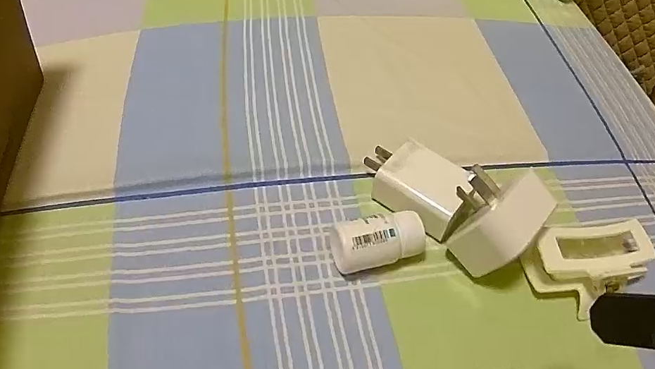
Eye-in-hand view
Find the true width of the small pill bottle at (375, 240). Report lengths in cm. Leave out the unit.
2.7

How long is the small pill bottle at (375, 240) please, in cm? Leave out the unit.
5.1

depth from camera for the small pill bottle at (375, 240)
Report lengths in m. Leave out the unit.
0.268

